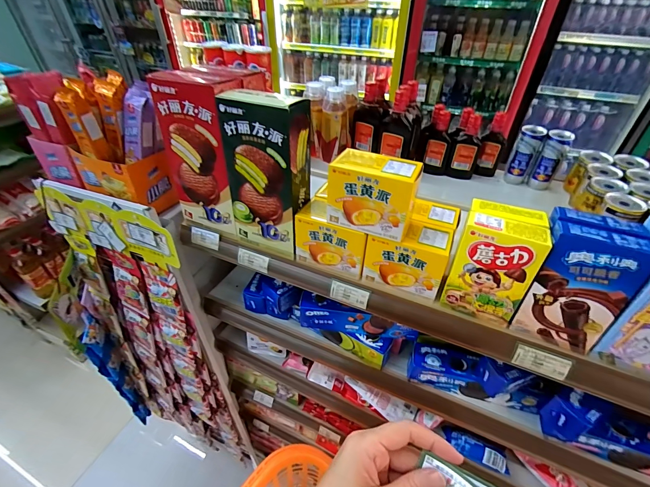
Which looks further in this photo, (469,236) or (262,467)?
(262,467)

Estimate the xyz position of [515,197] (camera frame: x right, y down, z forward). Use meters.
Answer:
(0.488, -0.117, 0.818)

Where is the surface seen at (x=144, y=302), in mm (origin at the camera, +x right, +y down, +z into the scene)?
(-371, 121, 657)

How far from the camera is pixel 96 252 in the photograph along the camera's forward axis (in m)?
0.689

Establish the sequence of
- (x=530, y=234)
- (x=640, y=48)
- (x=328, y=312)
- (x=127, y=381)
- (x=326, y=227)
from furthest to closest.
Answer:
(x=640, y=48), (x=127, y=381), (x=328, y=312), (x=326, y=227), (x=530, y=234)

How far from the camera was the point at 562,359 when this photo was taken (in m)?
0.388

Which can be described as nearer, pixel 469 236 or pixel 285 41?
pixel 469 236

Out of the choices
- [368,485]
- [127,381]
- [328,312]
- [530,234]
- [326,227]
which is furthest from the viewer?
[127,381]

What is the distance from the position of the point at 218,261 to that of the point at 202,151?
34.2 centimetres

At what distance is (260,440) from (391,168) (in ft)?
3.652

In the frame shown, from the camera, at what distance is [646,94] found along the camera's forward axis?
5.620ft

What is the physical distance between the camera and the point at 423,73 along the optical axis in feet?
6.346

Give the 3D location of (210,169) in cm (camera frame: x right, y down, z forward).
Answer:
(-17.3, -11.3, 48.6)

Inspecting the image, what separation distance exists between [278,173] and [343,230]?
4.61 inches

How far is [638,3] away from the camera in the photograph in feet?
5.108

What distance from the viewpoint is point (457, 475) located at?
25.4 cm

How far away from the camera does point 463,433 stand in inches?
24.16

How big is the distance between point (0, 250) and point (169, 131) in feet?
3.853

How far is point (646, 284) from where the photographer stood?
1.053 ft

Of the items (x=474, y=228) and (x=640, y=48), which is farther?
(x=640, y=48)

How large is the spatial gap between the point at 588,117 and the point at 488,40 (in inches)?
30.51

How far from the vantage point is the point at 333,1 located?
6.170 feet

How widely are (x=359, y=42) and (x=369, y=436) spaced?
7.490 feet
